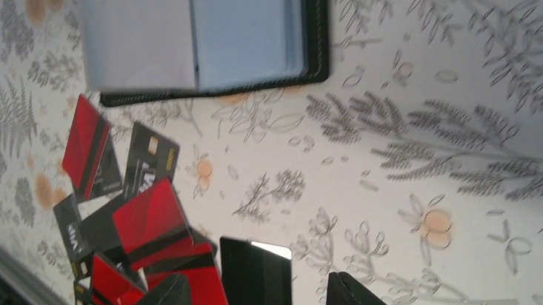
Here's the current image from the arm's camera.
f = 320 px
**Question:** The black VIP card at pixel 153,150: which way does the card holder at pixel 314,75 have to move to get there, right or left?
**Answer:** left

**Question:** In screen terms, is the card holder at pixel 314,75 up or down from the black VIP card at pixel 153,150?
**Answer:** up

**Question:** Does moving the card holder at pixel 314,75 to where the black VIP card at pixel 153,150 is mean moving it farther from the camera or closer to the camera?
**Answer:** farther

